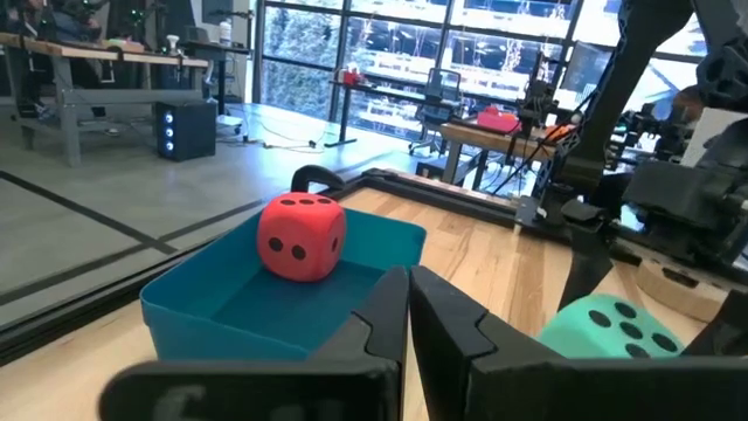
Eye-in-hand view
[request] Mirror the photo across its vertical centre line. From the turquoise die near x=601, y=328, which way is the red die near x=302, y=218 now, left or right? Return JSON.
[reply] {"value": "right"}
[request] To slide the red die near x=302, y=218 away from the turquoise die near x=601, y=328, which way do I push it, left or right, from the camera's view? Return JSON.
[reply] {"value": "left"}
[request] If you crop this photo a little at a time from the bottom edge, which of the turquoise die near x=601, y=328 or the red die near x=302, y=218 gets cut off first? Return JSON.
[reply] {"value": "the turquoise die"}
